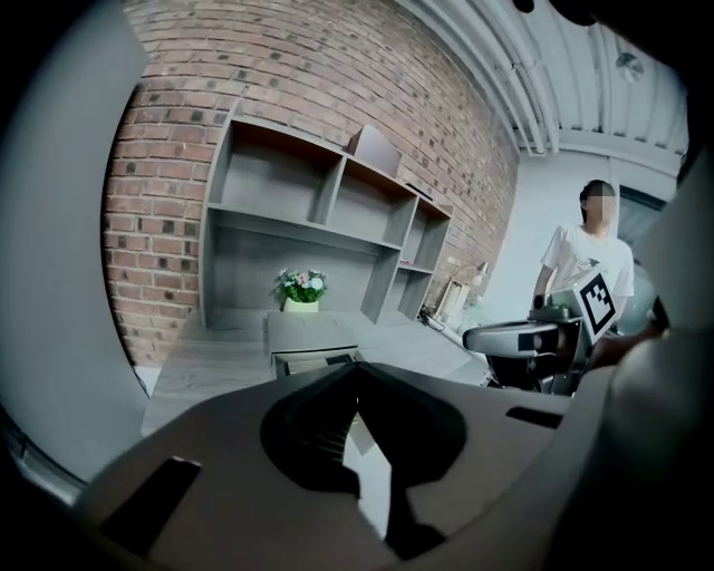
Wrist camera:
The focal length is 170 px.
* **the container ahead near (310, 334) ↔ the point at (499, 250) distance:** 207 centimeters
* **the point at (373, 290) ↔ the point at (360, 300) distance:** 9 centimeters
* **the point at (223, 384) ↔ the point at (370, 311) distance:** 59 centimeters
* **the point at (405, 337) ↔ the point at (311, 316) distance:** 39 centimeters
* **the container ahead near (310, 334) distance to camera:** 45 centimeters
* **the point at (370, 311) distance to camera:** 74 centimeters
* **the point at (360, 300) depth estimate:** 79 centimeters
